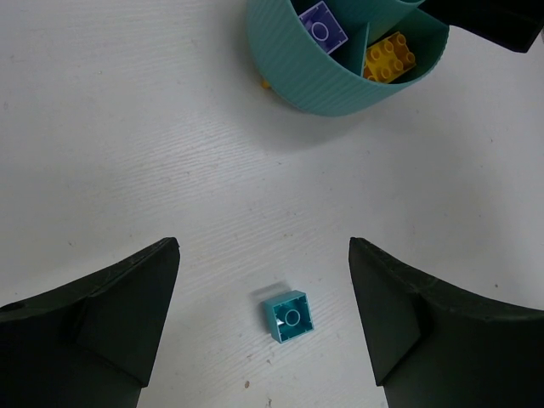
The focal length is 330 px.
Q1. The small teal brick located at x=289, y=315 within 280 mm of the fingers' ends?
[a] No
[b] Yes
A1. [b]

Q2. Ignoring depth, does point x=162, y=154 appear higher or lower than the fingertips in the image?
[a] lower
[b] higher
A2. [b]

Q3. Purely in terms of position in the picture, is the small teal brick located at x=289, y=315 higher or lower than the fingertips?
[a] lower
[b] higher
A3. [a]

